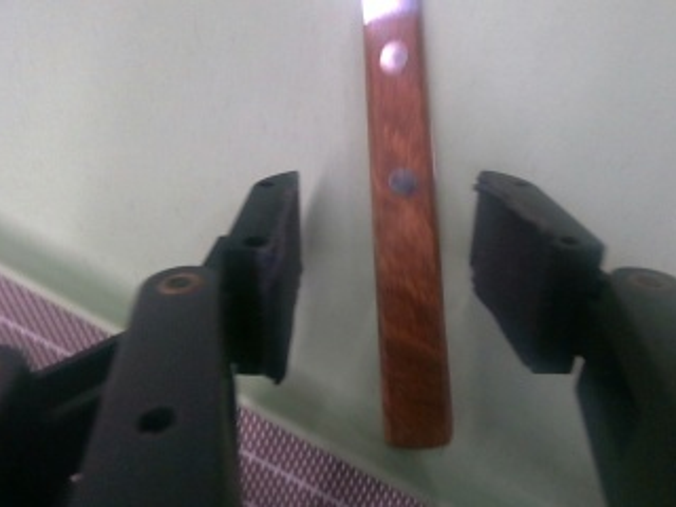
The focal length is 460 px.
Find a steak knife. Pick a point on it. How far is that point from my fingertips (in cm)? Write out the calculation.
Where the fingertips would meet: pixel (379, 233), depth ≈ 10.8 cm
Steak knife: pixel (408, 263), depth ≈ 10.9 cm
Ahead = object depth − fingertip depth = 10.9 − 10.8 = 0.1 cm
Right of the fingertips ≈ 0.7 cm
Down from the fingertips ≈ 0.7 cm
Straight-line distance = √(ahead² + right² + down²) = √(0.1² + 0.7² + 0.7²) = 1.0 cm
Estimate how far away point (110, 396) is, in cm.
5.5
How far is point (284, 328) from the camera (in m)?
0.09
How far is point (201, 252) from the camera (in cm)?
11.8
